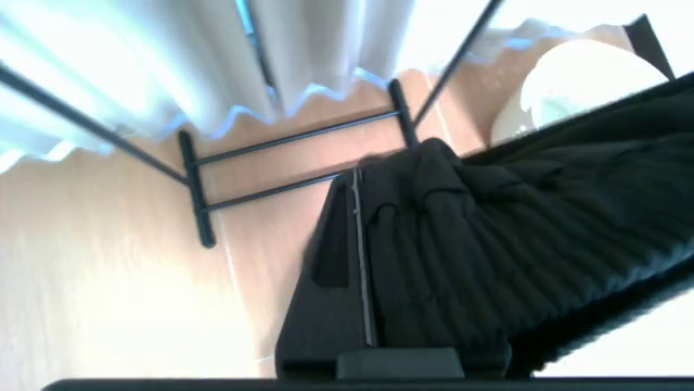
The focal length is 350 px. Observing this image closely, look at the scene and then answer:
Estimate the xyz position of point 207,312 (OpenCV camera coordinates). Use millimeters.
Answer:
(-433, 369, 1132)

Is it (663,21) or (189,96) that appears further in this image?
(663,21)

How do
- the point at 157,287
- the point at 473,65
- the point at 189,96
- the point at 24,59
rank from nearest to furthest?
the point at 24,59 → the point at 189,96 → the point at 157,287 → the point at 473,65

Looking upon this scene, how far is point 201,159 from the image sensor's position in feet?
3.98

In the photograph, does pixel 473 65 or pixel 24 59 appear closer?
pixel 24 59

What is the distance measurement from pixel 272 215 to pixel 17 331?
0.85 m

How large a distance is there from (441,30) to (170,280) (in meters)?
1.18

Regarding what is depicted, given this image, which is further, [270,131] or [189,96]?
[270,131]

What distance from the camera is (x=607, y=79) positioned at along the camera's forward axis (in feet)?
3.60

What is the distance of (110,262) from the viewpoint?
115.0 centimetres

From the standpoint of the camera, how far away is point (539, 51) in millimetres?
1381

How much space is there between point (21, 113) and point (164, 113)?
339 mm

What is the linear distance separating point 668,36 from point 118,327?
2.12 metres

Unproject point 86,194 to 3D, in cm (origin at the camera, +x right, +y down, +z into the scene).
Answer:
(-87.2, -0.6, 119.8)

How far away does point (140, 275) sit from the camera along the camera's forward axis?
1.15m

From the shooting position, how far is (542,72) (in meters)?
1.11

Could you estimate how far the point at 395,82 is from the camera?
4.210ft

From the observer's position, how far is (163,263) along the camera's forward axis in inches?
45.56

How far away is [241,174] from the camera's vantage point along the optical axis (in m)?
1.22

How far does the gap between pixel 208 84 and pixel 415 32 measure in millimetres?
639

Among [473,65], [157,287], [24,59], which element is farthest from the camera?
[473,65]

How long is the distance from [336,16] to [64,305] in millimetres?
1192

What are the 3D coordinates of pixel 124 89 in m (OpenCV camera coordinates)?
(-0.580, -0.284, 0.935)
